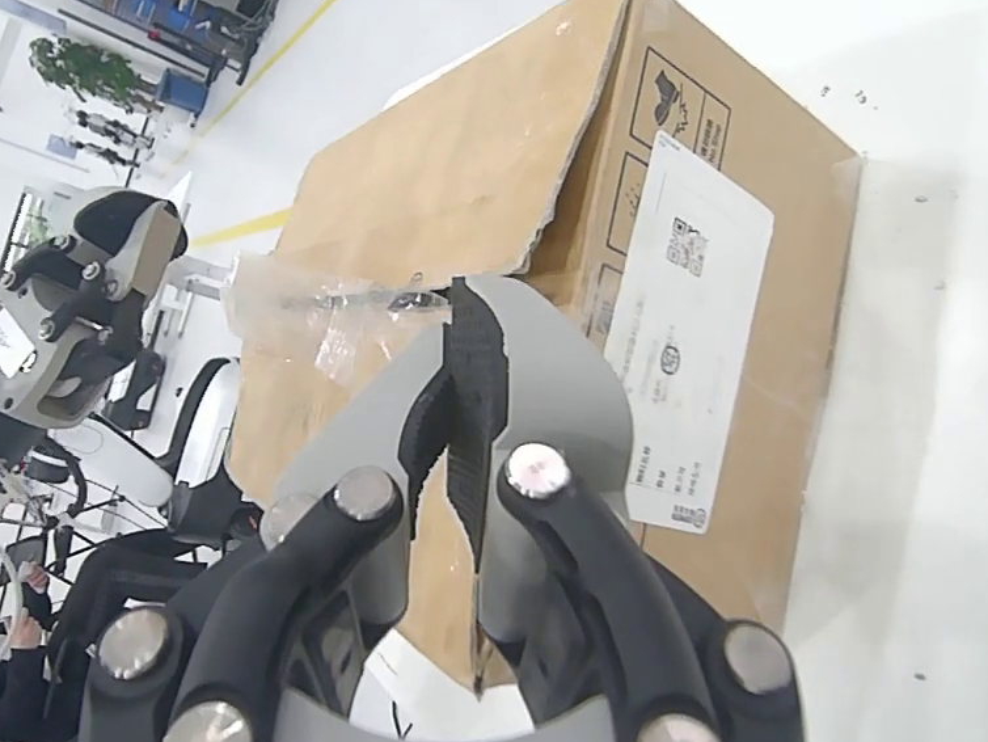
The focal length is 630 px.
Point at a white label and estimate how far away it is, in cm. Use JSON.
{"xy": [676, 338], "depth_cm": 21.1}
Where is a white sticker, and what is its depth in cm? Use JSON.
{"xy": [7, 344], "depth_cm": 28.7}
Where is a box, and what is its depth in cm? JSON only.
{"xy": [526, 161], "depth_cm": 20.8}
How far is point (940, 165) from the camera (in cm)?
25.5
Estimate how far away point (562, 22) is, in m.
0.215
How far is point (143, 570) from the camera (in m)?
2.129
